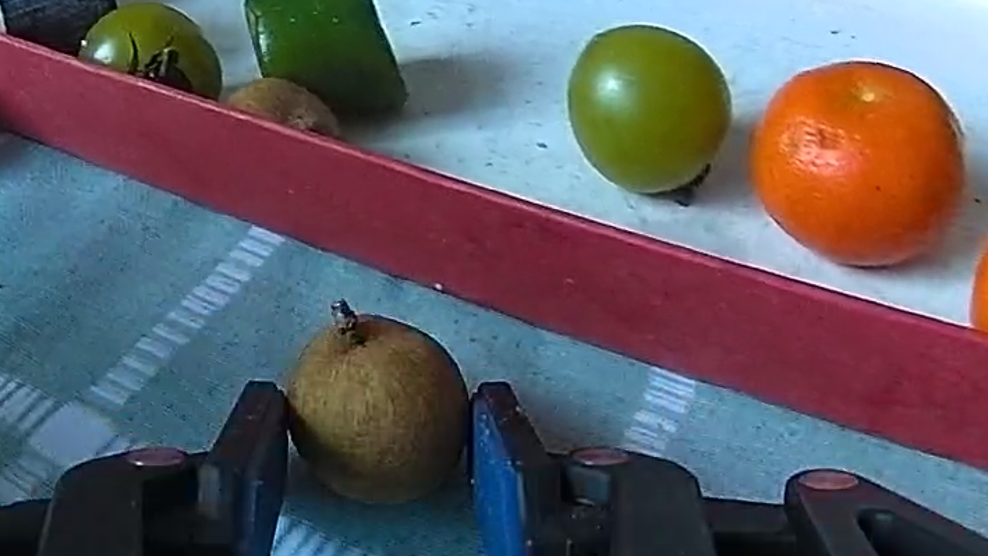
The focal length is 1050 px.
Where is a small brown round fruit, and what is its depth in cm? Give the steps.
Location: (374, 397)
Edges: (347, 496), (408, 327)
Apparent span = √((408 - 347)² + (496 - 327)²) = 180 px
Actual span ≈ 2.5 cm
Distance from the camera = focal length × actual span / apparent span = 1050 × 2.5 / 180 = 14.6 cm
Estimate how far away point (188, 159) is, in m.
0.218
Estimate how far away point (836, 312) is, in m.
0.149
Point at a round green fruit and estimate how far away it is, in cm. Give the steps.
Location: (652, 107)
Edges: (571, 71), (721, 145)
Apparent span = √((721 - 571)² + (145 - 71)²) = 167 px
Actual span ≈ 3.5 cm
Distance from the camera = focal length × actual span / apparent span = 1050 × 3.5 / 167 = 22.0 cm
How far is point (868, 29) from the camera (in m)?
0.269
